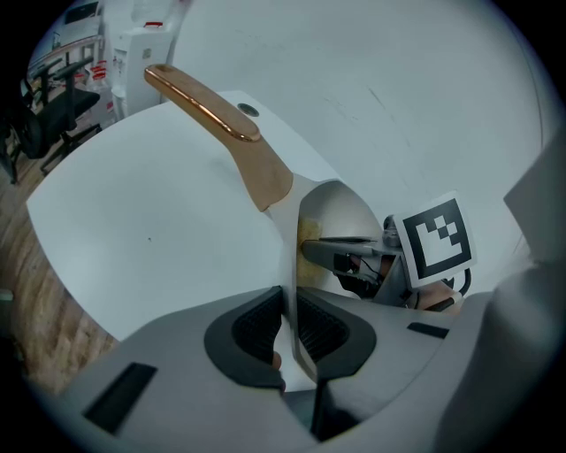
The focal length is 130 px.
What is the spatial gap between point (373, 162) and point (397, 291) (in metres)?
0.696

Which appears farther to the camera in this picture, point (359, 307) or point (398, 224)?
point (398, 224)

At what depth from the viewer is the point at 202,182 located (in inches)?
6.63

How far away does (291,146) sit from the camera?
1.153 ft

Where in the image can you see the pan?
(340,208)

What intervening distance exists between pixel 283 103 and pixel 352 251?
69.4 cm

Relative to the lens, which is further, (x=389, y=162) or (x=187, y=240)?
(x=389, y=162)

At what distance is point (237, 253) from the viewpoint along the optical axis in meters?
0.165

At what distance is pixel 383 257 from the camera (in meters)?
0.102

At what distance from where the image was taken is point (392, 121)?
1.320 feet

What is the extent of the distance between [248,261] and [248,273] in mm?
16

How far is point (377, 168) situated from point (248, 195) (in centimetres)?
69.5

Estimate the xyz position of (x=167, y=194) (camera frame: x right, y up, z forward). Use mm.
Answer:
(-147, 38, 136)

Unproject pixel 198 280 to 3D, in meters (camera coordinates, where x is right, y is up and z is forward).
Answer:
(-0.095, -0.062, 0.128)

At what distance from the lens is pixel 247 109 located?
0.300 meters

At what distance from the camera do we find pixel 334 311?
66 millimetres

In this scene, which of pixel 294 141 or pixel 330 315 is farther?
pixel 294 141

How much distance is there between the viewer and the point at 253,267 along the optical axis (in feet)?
0.559
